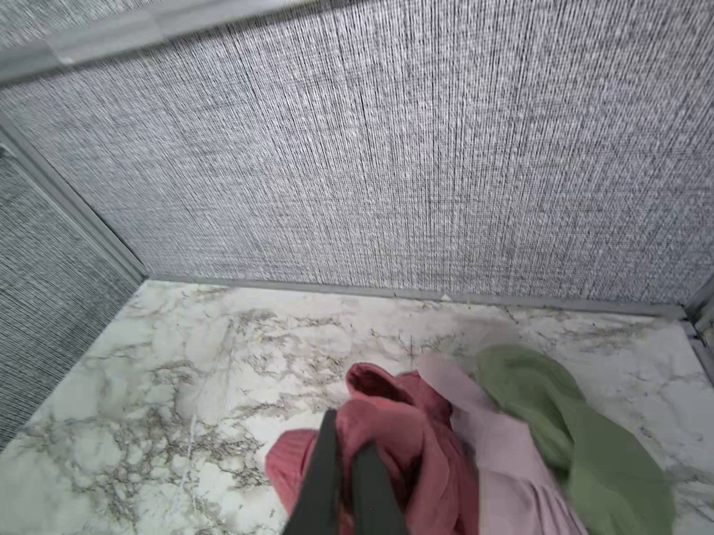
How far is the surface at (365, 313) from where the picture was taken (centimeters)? Approximately 58.3 centimeters
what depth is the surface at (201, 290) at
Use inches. Approximately 28.2 inches
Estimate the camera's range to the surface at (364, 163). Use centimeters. Approximately 43.3 centimeters
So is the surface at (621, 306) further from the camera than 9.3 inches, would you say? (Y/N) Y
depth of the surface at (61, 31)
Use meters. Approximately 0.374 meters
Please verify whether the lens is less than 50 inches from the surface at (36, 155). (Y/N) Y
